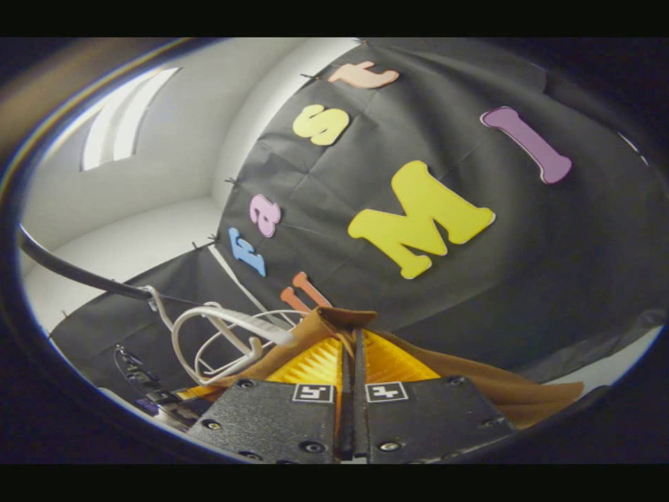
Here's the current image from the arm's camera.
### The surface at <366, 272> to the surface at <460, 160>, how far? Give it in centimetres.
That's roughly 52 cm.

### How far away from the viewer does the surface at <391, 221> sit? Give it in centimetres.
Roughly 56 cm from the viewpoint.

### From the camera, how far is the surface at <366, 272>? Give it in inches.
Approximately 29 in.

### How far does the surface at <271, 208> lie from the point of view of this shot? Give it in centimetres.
Approximately 83 cm.

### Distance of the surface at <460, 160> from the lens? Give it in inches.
Maybe 14 in.

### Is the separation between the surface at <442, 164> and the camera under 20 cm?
no

